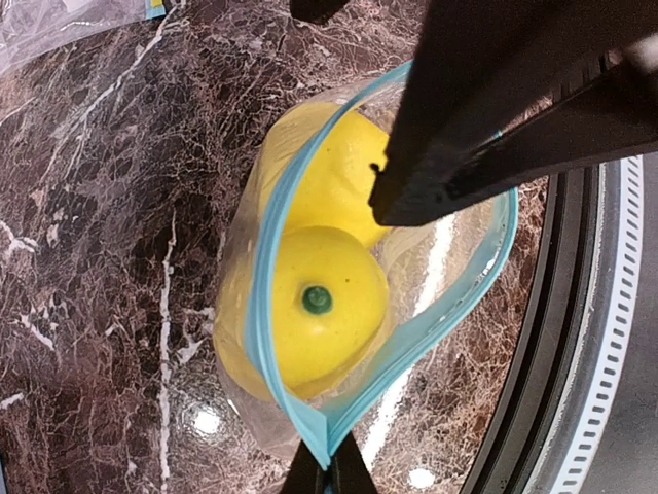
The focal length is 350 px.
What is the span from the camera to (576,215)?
8.94 inches

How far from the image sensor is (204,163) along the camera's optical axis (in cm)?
21.4

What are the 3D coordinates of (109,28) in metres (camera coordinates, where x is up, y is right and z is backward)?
(0.189, -0.181, -0.225)

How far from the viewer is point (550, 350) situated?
210mm

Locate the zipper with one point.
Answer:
(262, 258)

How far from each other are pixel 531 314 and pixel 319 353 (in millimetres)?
185

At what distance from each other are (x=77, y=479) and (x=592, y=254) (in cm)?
42.6

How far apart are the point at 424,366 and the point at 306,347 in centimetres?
13.2

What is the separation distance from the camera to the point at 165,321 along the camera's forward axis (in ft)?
0.649

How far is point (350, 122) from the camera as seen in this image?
13.3 cm

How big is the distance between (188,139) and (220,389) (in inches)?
6.31

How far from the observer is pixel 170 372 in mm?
193

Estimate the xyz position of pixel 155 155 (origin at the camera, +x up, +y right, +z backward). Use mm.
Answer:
(62, -110, -212)

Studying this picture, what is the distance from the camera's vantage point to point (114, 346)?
0.193m

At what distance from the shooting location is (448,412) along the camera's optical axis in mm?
200

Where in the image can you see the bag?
[243,341]

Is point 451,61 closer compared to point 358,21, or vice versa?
point 451,61

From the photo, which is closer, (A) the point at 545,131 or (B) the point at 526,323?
(A) the point at 545,131

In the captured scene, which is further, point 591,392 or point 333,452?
point 591,392
